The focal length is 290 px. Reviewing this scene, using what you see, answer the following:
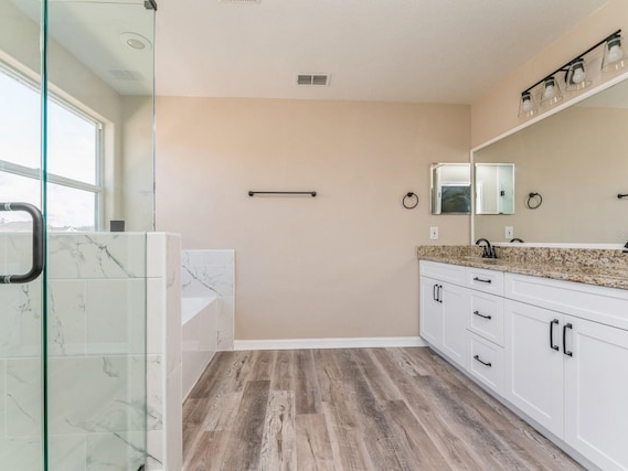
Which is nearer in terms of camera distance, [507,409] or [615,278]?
[615,278]

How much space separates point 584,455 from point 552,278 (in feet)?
2.43

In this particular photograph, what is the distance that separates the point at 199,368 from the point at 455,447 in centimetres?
166

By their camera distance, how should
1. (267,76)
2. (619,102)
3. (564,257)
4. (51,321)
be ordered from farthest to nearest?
(267,76)
(564,257)
(619,102)
(51,321)

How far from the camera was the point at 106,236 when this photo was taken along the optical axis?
1.08 meters

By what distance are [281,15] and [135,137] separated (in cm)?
112

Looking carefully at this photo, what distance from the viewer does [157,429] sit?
1085mm

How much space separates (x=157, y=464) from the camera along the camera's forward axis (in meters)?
1.09

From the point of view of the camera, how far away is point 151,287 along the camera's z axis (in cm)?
107

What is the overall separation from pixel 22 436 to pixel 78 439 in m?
0.18

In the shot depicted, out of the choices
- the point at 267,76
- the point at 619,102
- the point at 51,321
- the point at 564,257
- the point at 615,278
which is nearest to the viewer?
the point at 51,321

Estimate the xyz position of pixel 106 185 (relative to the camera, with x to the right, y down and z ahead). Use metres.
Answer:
(-0.88, -0.21, 1.20)

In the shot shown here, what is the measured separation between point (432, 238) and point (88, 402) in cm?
269

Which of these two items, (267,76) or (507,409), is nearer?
(507,409)

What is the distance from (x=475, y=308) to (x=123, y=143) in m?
2.26

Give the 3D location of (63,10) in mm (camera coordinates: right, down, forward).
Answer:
(-954, -856, 1076)

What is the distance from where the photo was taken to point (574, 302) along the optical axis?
133 centimetres

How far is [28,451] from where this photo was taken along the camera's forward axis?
3.03ft

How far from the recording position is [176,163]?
2.61 metres

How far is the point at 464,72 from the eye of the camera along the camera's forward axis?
2323mm

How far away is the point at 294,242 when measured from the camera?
2.69m

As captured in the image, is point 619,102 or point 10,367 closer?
point 10,367

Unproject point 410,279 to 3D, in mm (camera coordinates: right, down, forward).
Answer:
(907, 419, 2786)
